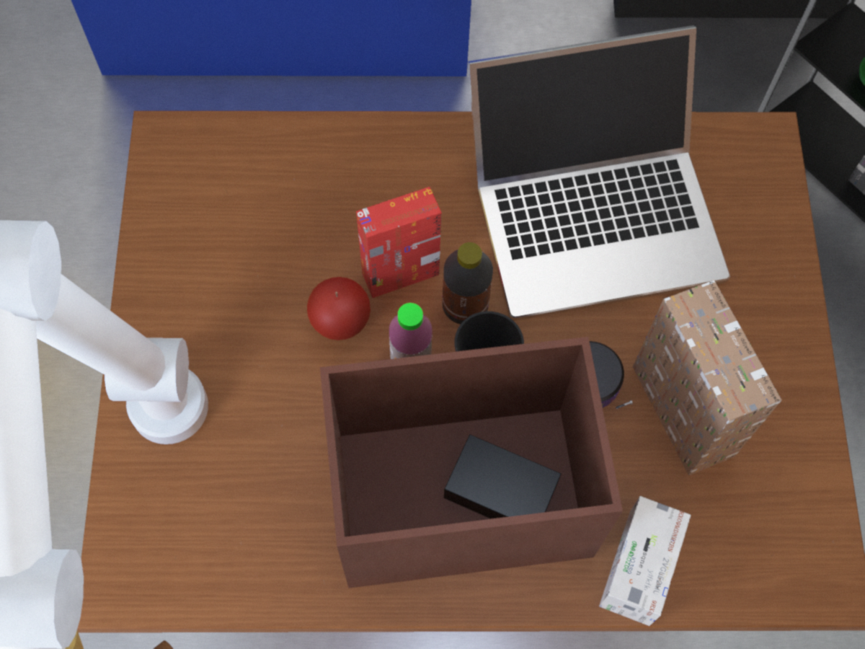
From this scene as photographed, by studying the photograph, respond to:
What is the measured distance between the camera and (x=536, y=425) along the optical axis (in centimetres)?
148.1

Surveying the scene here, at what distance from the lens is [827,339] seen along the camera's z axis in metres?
1.54

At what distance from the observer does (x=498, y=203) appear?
5.249 ft

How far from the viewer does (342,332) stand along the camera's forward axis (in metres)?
1.48

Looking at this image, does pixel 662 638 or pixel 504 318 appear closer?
pixel 504 318

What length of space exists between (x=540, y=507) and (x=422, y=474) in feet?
0.51

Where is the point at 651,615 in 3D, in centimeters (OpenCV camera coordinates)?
(25.2, 33.4, 133.3)

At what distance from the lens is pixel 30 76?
9.164 ft

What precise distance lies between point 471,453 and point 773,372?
0.42m

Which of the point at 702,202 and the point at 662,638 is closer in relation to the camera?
the point at 702,202

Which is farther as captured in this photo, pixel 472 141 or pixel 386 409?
pixel 472 141

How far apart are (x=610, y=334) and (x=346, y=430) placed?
37.2 cm

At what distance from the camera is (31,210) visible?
8.680ft

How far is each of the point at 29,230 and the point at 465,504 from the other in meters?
0.72

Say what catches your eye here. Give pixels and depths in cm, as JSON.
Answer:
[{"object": "laptop", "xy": [592, 173], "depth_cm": 162.1}]

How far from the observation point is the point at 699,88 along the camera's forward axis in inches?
110.29

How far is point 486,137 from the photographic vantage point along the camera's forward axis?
5.135 ft

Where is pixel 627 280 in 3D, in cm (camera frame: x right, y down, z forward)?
(26.1, -5.8, 155.5)
